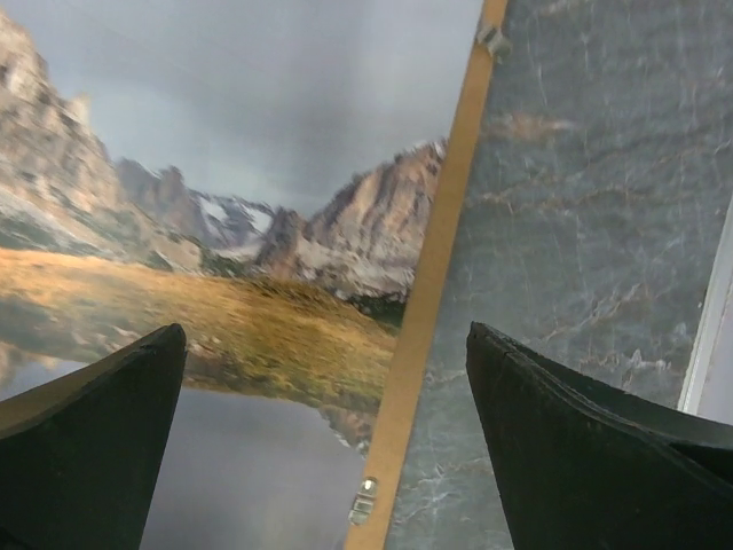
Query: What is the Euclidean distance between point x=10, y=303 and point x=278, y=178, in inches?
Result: roughly 4 in
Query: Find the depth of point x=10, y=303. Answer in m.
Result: roughly 0.18 m
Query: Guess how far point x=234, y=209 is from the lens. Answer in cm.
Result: roughly 18 cm
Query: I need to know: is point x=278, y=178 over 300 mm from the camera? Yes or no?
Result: no
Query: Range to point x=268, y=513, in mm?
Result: roughly 206 mm
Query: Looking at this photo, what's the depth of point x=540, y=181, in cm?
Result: roughly 22 cm
